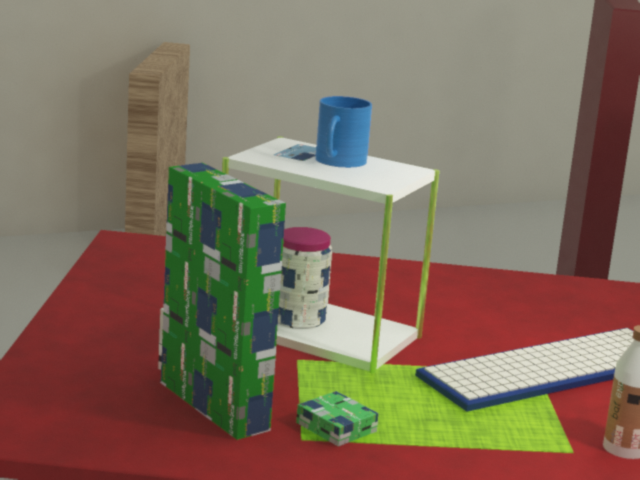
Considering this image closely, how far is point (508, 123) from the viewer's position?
5.02m

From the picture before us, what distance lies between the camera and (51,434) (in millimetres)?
1745

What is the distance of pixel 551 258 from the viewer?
14.958 ft

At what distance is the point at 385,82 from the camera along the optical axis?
4746mm

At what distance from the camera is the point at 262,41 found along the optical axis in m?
4.50

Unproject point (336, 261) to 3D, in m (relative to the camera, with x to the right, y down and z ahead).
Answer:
(0.031, 0.040, 2.457)

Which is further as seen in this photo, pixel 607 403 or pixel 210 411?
pixel 607 403

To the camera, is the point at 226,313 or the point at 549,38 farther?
the point at 549,38

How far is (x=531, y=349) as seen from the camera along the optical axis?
6.847ft

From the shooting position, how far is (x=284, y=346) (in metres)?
2.07

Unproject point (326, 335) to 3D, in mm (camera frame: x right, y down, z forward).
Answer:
(10, 151, 2085)

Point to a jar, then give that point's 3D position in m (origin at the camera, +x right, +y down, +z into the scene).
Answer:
[304,278], at (-0.024, 0.060, 2.066)

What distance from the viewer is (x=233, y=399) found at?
1759 millimetres

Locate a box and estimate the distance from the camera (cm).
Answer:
(337, 418), 178.4 cm

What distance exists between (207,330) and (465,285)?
731 mm

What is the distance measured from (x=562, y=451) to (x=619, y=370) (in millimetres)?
137

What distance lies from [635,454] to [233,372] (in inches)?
22.06

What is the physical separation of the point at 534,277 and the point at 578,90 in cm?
278.8

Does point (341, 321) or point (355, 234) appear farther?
point (355, 234)
